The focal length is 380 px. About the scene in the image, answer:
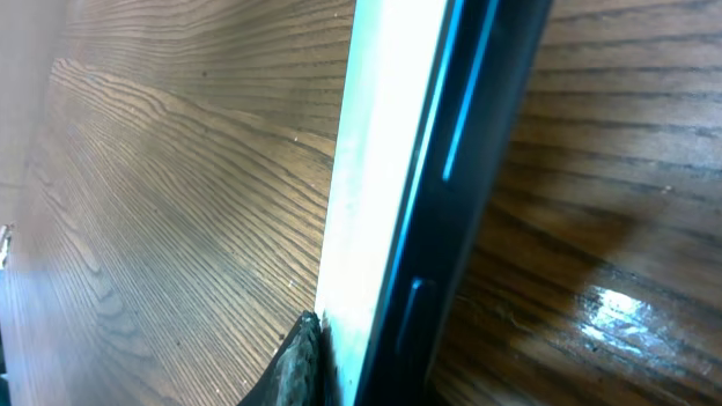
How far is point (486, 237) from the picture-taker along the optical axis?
110mm

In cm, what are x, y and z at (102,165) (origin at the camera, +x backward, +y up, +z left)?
(-35.4, 3.5, 24.7)

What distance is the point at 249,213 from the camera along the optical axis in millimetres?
189

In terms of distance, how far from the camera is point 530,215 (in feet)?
0.339

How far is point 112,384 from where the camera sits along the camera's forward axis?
0.885 ft

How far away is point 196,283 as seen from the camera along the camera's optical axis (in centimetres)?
21.3

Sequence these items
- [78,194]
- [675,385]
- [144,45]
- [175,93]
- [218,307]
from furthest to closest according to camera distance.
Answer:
[78,194]
[144,45]
[175,93]
[218,307]
[675,385]

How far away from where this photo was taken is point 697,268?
8.1cm

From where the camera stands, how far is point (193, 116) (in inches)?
9.59

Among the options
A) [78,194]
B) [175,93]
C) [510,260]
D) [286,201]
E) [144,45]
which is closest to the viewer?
[510,260]

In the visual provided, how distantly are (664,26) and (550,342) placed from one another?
3.27 inches

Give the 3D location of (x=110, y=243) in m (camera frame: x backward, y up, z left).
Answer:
(-0.311, -0.034, 0.210)

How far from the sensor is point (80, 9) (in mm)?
518

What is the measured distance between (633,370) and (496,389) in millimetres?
33

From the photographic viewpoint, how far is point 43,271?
0.447 meters

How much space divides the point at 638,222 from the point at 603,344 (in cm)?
3.0

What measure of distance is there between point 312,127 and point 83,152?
36.7 cm

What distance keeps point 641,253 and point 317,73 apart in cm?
13.8

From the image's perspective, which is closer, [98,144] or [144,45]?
[144,45]

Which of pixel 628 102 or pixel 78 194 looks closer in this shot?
pixel 628 102

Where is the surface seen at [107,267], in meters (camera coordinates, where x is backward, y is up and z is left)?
(-0.309, -0.054, 0.211)

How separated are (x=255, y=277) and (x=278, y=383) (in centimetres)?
12.3
